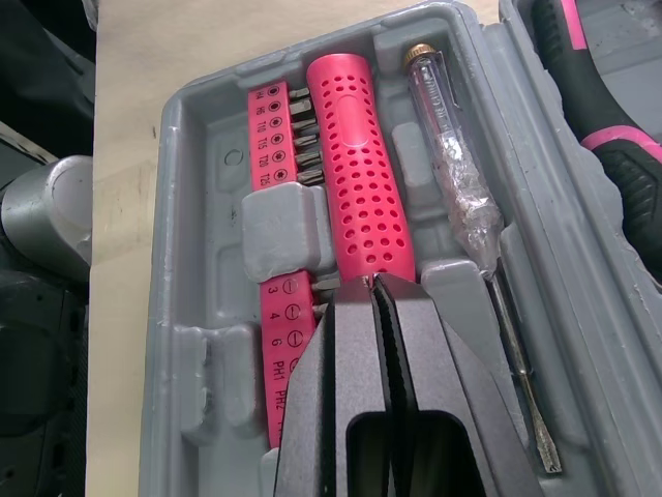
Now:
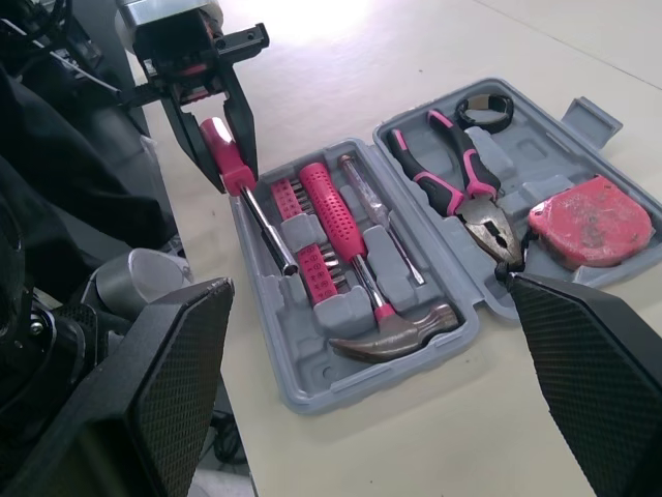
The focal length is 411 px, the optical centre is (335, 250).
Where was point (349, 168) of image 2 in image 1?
[424, 79]
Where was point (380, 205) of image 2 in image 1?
[483, 202]
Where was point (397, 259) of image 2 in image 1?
[499, 377]
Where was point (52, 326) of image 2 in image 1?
out of view
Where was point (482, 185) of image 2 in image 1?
out of view
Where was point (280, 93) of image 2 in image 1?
out of view
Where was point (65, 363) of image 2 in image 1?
out of view
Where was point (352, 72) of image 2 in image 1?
out of view
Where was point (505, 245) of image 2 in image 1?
out of view
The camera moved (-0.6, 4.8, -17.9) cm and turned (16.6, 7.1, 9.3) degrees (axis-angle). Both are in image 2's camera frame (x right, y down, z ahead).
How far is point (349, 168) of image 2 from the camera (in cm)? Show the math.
Match in image 1: (424, 79)
Lens distortion: small
With the camera's turn undone = (424, 79) rotated by (-16.6, -7.1, -9.3) degrees = (350, 201)
Parallax in y = 201 - 168 = 33 px
Pixels from centre = 201 - 250 = -49 px
Depth = (focal length * move down - pixels from centre * move ahead) / parallax = (411 * 4.8 - (-49) * (-17.9)) / 33 = (1972.8 - 877.1) / 33 = 1095.7 / 33 = 33.2 cm
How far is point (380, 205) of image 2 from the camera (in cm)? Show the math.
Match in image 1: (483, 202)
Lens distortion: small
With the camera's turn undone = (483, 202) rotated by (-16.6, -7.1, -9.3) degrees = (428, 303)
Parallax in y = 303 - 205 = 98 px
Pixels from centre = 303 - 250 = 53 px
Depth = (focal length * move down - pixels from centre * move ahead) / parallax = (411 * 4.8 - 53 * (-17.9)) / 98 = (1972.8 - (-948.7)) / 98 = 2921.5 / 98 = 29.8 cm
